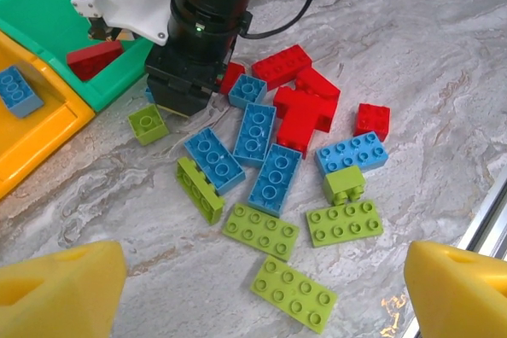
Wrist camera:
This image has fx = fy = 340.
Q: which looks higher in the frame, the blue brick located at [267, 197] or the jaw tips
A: The blue brick located at [267, 197] is higher in the frame.
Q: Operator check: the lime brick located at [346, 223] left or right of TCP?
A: Looks like right.
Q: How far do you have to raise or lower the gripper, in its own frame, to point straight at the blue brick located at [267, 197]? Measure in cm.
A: It's 11.6 centimeters down.
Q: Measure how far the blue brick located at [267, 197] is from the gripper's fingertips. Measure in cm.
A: 22.1 centimeters away.
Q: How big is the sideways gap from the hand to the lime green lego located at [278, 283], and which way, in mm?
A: Maybe 13 millimeters right.
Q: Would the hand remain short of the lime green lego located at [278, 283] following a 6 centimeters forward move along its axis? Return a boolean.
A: True
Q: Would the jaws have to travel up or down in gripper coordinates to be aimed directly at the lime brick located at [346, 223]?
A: Move down.
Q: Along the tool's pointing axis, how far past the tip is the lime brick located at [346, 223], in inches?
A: 6.7 inches in the pointing direction.
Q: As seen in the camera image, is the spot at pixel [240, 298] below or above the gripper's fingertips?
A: The spot at pixel [240, 298] appears below the gripper's fingertips in the camera image.
